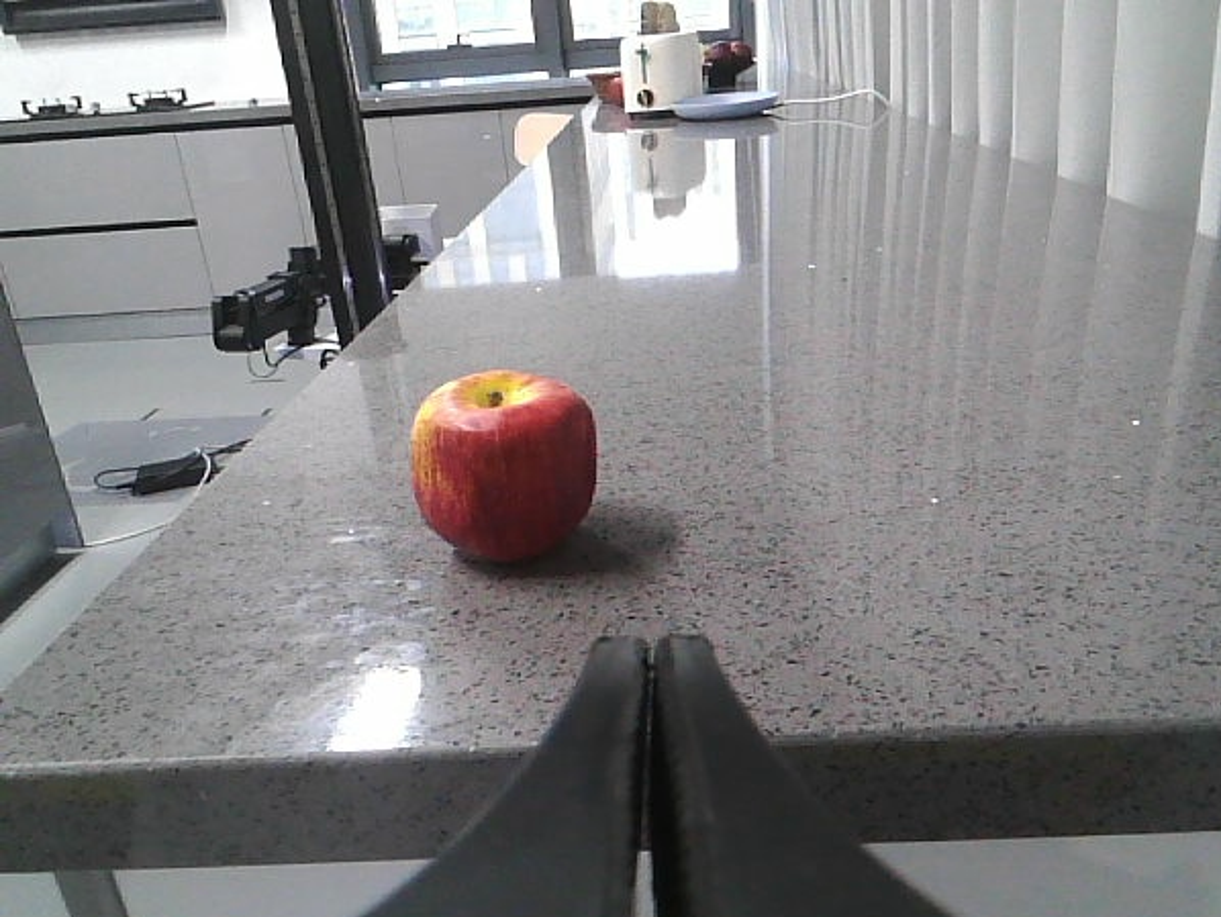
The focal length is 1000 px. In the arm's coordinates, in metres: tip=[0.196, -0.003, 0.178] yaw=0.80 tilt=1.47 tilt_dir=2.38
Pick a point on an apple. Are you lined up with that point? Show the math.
Apple: at (505, 462)
Going straight down, the gripper lands at: (656, 696)
Offset right in the picture ≈ -0.058 m
Offset up in the picture ≈ 0.223 m
Picture right, in the arm's axes = (cos(yaw), sin(yaw)) = (cos(0.80), sin(0.80)) = (0.697, 0.717)
Picture up, in the arm's axes = (-sin(yaw), cos(yaw)) = (-0.717, 0.697)
Move = offset right × picture right + offset up × picture up = -0.058 × (0.697, 0.717) + 0.223 × (-0.717, 0.697) = (-0.200, 0.114) m
New position = tip + move = (0.196, -0.003) + (-0.200, 0.114) = (-0.004, 0.111) m
Length of the move = √((-0.200)² + 0.114²) = 0.230 m
Lined up (within 0.02 m)? 0.230 ≥ 0.02, so no
